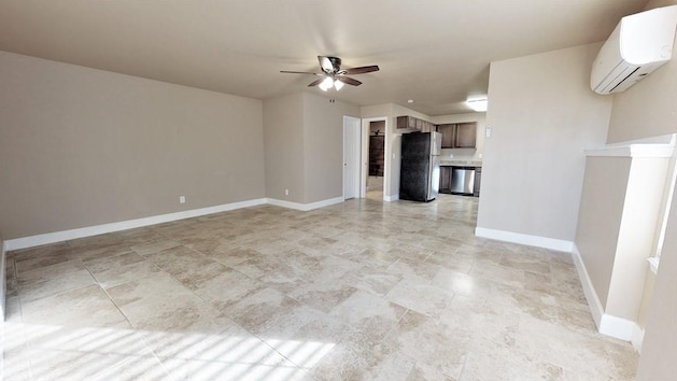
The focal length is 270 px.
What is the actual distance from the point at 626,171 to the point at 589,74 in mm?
1858

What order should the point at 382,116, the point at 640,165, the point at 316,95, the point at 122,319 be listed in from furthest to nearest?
the point at 382,116
the point at 316,95
the point at 122,319
the point at 640,165

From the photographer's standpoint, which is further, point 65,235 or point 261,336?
point 65,235

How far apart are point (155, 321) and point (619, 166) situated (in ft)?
11.3

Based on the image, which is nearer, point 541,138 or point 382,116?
point 541,138

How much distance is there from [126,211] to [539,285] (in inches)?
212

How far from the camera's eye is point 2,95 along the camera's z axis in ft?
10.1

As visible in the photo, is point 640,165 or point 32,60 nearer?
point 640,165

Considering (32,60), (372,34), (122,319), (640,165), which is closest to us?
(640,165)

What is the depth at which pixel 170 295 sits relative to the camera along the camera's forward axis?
2.22 m

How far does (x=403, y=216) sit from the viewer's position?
193 inches

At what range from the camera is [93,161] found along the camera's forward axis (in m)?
3.76

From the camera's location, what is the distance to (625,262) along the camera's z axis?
1691 millimetres

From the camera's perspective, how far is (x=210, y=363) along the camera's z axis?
60.0 inches

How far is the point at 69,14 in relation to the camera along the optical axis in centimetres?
226

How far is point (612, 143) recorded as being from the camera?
270 centimetres

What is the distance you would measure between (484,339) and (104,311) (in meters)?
2.72

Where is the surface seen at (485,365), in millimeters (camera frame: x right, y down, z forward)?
(841, 997, 1514)

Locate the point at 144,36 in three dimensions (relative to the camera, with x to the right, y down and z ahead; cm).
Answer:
(-193, -154, 266)

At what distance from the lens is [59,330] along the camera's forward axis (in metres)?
1.79

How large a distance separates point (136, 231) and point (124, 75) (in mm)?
2295

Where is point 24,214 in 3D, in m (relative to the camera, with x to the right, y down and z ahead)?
(-3.88, 0.30, 3.29)

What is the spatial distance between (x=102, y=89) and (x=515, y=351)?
214 inches
